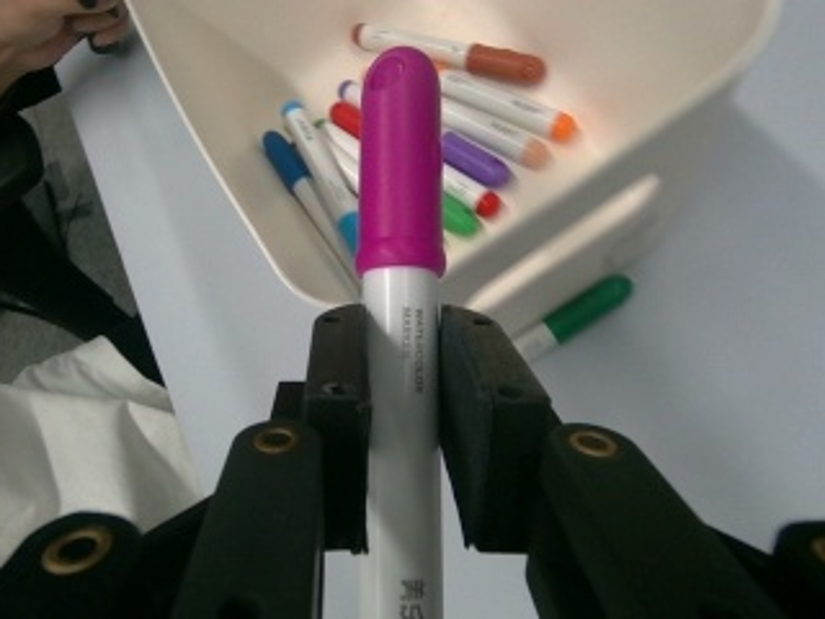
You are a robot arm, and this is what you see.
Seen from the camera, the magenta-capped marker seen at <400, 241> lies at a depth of eleven centimetres.
